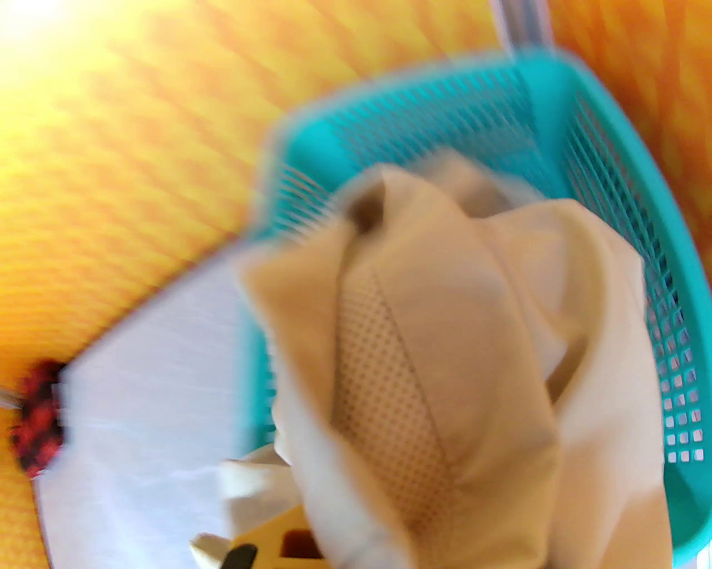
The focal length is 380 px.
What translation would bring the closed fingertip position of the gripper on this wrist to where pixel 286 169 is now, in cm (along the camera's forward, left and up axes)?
(17.5, 5.4, 14.7)

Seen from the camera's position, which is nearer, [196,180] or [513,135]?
[513,135]

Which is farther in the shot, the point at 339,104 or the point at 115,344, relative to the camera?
the point at 115,344

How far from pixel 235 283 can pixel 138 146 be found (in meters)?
0.179

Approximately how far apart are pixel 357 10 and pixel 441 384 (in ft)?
0.976

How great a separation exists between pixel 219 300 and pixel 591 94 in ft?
1.279

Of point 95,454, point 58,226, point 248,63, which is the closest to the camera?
point 248,63

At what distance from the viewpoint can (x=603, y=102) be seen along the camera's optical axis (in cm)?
17.0

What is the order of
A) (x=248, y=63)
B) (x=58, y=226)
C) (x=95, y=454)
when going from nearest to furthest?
1. (x=248, y=63)
2. (x=58, y=226)
3. (x=95, y=454)

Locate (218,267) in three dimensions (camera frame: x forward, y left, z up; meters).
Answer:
(0.401, 0.154, 0.038)

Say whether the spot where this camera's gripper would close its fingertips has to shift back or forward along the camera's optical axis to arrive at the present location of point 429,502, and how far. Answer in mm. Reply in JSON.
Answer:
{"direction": "back", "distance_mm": 26}

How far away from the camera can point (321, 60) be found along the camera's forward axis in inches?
10.49

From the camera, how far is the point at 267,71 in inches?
10.37

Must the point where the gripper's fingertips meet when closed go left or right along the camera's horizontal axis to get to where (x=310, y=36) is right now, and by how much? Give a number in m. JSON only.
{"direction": "left", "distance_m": 0.039}

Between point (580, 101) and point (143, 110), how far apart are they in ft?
1.154

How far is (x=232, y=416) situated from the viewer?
0.323 m

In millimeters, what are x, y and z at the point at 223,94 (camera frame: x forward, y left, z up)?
(269, 114, 179)

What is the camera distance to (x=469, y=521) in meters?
0.061

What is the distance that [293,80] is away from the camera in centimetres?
27.8

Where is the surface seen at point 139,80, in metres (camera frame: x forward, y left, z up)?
(0.226, 0.180, 0.185)

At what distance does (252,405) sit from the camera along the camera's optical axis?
19.5cm

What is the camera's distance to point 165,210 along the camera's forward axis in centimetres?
36.1

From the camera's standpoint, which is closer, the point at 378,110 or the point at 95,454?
the point at 378,110

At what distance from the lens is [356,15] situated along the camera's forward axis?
0.233 meters

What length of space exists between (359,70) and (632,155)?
236 mm

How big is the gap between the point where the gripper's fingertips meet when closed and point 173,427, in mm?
337

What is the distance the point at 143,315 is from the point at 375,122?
0.378m
